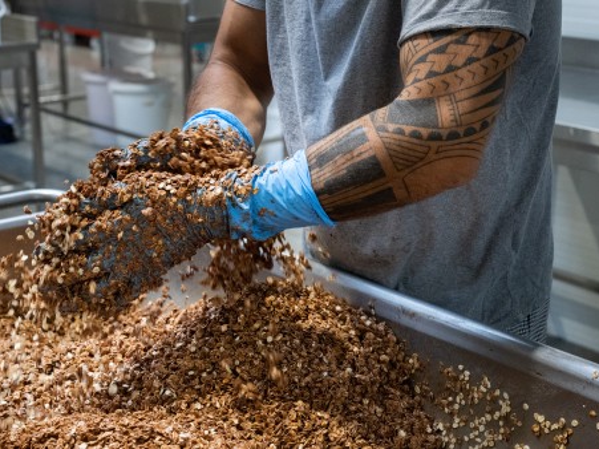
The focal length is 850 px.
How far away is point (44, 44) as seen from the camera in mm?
8332

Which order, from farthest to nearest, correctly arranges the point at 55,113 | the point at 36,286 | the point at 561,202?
the point at 55,113 → the point at 561,202 → the point at 36,286

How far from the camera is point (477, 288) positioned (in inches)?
55.9

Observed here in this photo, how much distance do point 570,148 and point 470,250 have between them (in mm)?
1159

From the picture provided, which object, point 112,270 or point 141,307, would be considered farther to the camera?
point 141,307

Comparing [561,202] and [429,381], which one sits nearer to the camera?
[429,381]

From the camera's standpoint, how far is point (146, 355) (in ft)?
4.62

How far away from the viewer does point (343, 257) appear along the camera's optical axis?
1.49m

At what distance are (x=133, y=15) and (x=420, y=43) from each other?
3.34 m

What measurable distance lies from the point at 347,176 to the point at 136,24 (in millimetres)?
3306

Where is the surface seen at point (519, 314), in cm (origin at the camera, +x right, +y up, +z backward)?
(38, -16, -149)

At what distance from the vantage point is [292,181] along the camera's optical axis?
120 centimetres

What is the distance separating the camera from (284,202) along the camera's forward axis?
1211 millimetres

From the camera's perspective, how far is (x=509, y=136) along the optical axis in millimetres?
1338

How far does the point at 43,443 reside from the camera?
1.20 metres

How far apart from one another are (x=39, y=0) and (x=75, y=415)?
14.1 ft

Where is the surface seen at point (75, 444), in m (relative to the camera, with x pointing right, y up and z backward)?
(-0.31, -0.30, -1.18)

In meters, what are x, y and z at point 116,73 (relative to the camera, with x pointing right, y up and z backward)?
(-1.02, 0.84, -4.75)

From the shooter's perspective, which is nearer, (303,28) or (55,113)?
(303,28)

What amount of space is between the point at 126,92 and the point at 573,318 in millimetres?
2634

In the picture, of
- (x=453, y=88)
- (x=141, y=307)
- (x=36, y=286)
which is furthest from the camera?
(x=141, y=307)

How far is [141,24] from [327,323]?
10.2 ft

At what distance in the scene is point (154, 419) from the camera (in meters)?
1.25
